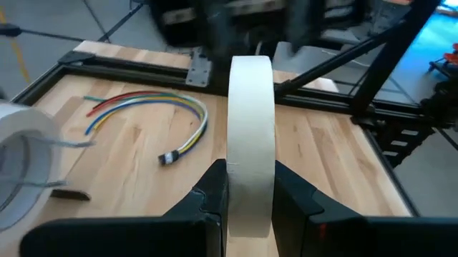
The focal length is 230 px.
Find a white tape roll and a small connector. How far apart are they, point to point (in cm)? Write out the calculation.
White tape roll: at (250, 104), depth: about 9.2 cm
Small connector: at (170, 156), depth: about 40.1 cm
Difference in the image plane: about 12.5 cm
Depth difference = 40.1 - 9.2 = 30.9 cm
Distance = sqrt(difference in the image plane^2 + depth difference^2) = sqrt(12.5^2 + 30.9^2) = 33.3 cm
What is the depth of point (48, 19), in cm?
276.2
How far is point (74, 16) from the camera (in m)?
2.94
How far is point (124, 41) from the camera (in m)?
2.66
